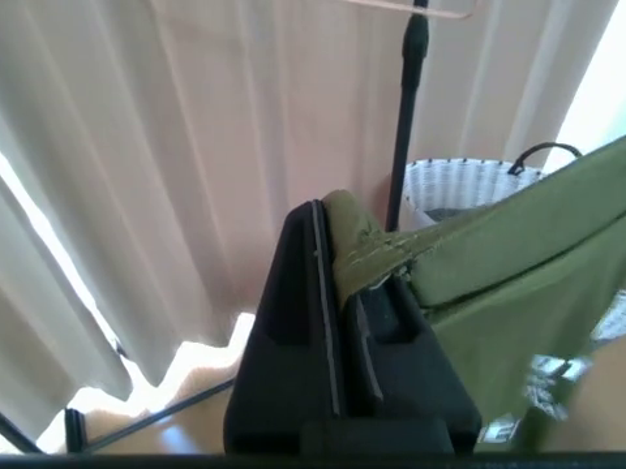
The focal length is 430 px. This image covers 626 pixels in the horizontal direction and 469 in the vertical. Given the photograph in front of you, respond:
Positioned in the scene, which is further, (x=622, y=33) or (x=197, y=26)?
(x=622, y=33)

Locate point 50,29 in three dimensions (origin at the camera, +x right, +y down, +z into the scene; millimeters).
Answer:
(-327, -256, 506)

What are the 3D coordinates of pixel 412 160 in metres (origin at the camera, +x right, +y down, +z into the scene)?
(0.236, -0.178, 1.019)

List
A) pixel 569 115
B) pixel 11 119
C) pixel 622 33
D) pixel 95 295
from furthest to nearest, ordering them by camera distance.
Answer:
pixel 569 115 > pixel 622 33 > pixel 95 295 > pixel 11 119

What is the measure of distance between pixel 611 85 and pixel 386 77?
72.4 centimetres

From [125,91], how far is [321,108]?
35.5 centimetres

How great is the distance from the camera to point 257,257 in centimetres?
93.6

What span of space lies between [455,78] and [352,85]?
0.911ft

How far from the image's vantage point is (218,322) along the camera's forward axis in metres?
1.030

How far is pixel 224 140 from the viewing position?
2.363 feet

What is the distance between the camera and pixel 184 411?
39.45 inches

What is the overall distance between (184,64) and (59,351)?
64.4 centimetres

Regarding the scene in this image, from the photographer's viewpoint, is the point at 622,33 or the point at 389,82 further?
the point at 622,33

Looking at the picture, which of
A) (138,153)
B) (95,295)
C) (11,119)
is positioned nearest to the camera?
(11,119)

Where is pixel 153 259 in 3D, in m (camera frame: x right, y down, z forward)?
(-0.308, 0.047, 0.800)

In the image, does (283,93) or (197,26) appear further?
(283,93)

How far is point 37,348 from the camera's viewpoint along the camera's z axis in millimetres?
837

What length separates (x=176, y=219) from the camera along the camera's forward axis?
762 millimetres

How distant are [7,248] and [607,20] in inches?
53.31

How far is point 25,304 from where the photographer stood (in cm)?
73.8

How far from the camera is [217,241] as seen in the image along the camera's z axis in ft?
2.859

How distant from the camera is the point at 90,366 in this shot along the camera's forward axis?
0.895m

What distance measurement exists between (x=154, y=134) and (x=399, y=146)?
37.8 cm
